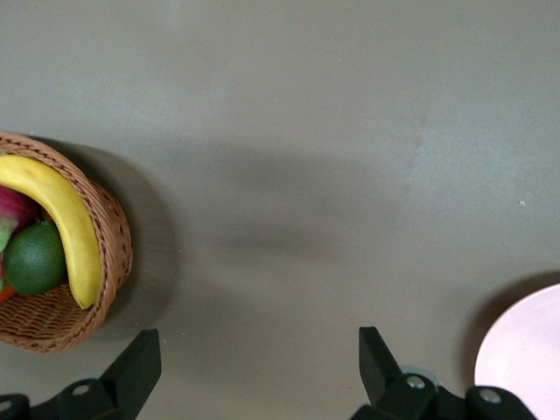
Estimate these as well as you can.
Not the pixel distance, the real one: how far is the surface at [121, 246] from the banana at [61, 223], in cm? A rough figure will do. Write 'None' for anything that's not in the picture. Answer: Around 6 centimetres, point to point.
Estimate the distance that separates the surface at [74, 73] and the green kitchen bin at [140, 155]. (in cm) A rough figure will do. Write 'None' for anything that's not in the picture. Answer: None
